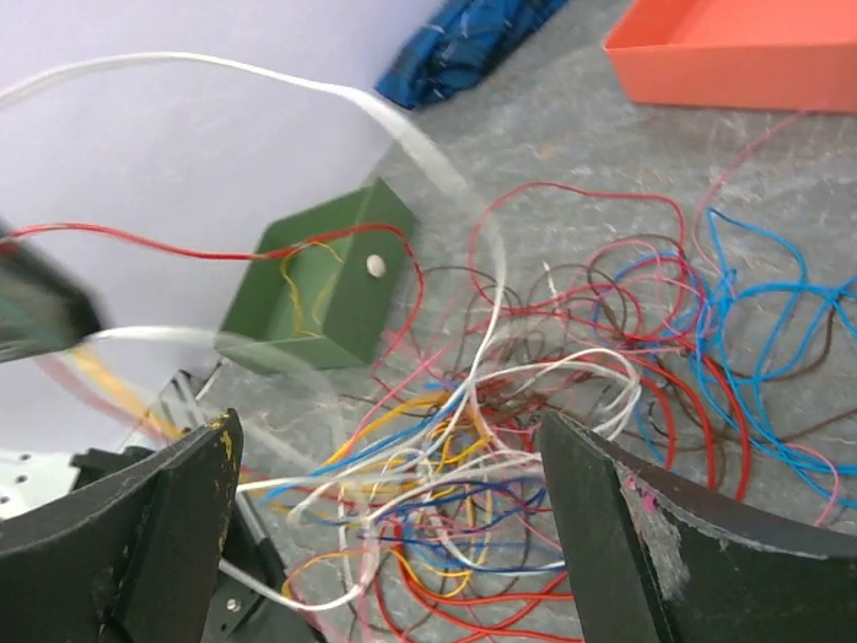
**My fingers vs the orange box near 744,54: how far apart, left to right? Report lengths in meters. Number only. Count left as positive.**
-0.233

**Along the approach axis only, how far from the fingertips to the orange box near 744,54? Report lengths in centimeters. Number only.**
30.7

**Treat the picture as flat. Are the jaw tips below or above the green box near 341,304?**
below

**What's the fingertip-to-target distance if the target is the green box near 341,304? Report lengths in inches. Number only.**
14.8

